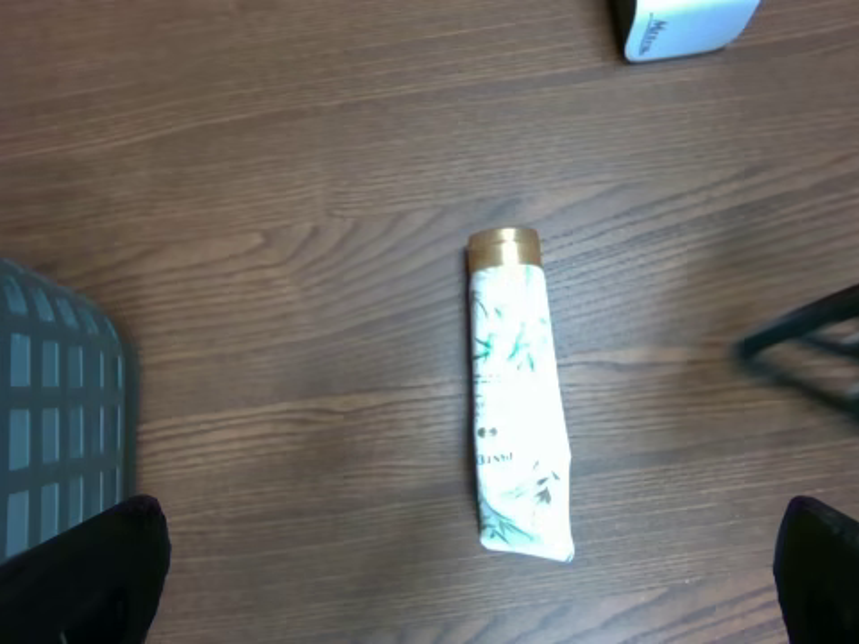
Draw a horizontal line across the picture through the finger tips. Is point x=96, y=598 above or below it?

Point x=96, y=598 appears below the finger tips in the picture.

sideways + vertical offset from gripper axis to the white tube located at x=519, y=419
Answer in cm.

You'd move 3.6 centimetres to the right and 13.6 centimetres down.

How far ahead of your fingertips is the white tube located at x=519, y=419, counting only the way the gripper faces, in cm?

22.3 centimetres from the fingertips.

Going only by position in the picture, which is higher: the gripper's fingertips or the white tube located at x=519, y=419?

In the picture, the white tube located at x=519, y=419 appears higher than the gripper's fingertips.

